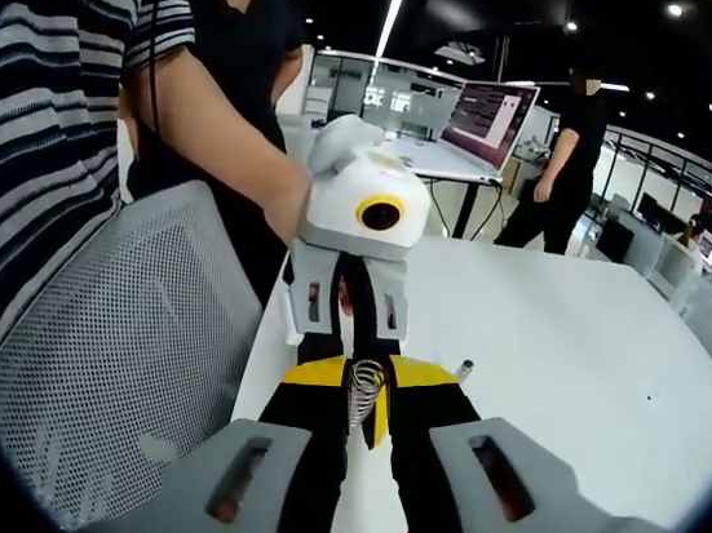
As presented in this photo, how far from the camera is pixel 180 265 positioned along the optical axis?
209 millimetres

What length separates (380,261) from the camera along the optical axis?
0.191m

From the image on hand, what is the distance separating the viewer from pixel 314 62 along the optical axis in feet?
13.846

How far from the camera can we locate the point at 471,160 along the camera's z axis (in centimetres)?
64.3

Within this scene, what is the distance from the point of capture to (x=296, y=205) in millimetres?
212

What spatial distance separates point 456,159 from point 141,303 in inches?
29.04

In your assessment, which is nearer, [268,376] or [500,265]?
[268,376]

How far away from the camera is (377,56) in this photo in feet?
13.299

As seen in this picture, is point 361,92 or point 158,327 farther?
point 361,92

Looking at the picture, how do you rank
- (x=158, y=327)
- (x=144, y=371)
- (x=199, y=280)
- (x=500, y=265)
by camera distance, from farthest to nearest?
(x=500, y=265) > (x=199, y=280) > (x=158, y=327) > (x=144, y=371)

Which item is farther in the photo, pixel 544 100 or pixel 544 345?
pixel 544 100

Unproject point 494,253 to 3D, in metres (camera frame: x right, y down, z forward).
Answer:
(0.338, -0.028, 0.611)

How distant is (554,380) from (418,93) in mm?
5405

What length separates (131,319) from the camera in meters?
0.151

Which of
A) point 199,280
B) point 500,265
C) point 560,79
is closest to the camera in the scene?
point 199,280

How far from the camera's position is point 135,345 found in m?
0.149

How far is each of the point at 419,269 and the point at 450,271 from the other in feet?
0.213

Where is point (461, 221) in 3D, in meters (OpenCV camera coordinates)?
(0.368, -0.155, 0.893)

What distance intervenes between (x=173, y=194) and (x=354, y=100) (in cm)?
532.3

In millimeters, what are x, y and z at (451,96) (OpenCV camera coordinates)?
(1836, -3245, 4280)

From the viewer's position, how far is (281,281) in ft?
1.274

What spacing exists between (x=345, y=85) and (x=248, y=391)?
18.076 feet

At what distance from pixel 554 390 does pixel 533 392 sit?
0.043m
